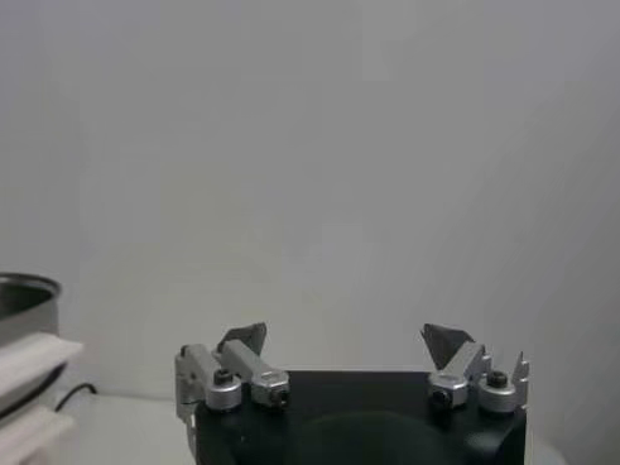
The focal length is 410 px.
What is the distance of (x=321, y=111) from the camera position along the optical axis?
0.53 m

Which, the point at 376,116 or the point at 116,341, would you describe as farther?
the point at 116,341

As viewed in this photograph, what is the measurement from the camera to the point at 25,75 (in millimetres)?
621

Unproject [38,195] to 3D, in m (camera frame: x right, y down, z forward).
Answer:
(-0.411, -0.056, 0.640)

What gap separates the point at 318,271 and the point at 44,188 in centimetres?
43.6

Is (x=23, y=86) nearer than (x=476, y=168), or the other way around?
(x=476, y=168)

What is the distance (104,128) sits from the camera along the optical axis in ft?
2.00

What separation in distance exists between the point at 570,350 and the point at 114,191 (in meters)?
0.66

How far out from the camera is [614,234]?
46.9 cm

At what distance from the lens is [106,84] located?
601 mm

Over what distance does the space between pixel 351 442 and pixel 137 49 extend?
0.62m

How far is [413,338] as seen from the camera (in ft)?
1.76

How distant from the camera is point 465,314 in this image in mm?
518

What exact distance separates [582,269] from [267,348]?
0.42 metres

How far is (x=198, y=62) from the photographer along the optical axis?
0.57 meters

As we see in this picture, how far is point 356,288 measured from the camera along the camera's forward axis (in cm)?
54.5

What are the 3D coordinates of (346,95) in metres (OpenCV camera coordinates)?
(0.047, -0.173, 0.520)

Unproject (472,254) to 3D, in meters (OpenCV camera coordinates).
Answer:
(0.203, 0.028, 0.507)

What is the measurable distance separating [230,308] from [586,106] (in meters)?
0.52

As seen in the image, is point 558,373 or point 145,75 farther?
point 145,75

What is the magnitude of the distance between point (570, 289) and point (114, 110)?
656 millimetres
